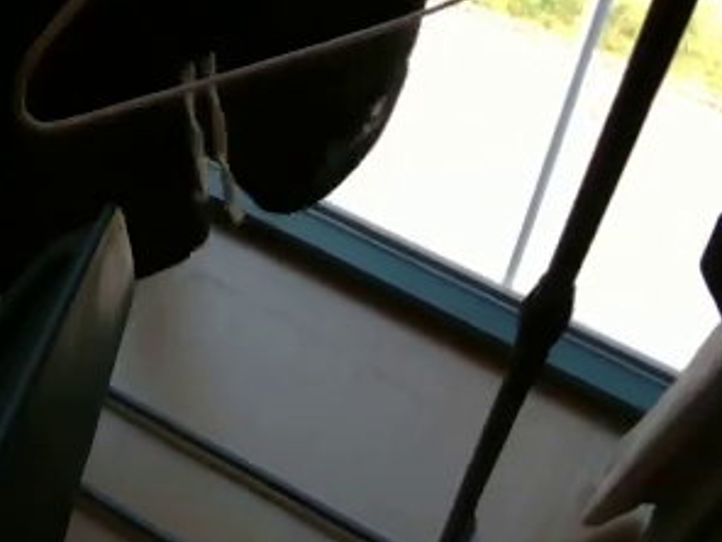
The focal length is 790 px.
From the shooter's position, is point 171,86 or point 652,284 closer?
point 171,86

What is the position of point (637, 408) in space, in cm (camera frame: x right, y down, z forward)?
(46.5, 23.0, 132.0)

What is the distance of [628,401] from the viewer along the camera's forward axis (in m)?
1.322

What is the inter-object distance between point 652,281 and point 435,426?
0.432 m

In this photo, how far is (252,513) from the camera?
1.256 metres

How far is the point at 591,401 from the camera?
4.542 feet

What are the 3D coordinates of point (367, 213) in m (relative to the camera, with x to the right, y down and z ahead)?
(0.014, -0.112, 1.533)

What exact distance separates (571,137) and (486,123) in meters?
0.143

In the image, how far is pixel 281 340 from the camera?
143.9 centimetres

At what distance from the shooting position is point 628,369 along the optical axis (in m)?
1.354

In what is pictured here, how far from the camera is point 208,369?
1.401m

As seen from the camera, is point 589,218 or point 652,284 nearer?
point 589,218

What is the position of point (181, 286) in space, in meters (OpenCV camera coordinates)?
(-0.337, 0.029, 1.501)

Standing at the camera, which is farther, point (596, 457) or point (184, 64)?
point (596, 457)

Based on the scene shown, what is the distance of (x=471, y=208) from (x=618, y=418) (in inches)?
17.56

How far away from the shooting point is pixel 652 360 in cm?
135.7

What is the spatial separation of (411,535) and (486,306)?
1.384ft

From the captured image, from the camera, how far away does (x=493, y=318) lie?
1.405m

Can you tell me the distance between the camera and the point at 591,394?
137.1 cm

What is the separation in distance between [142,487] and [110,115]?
882 millimetres

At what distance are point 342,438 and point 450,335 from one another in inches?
11.07
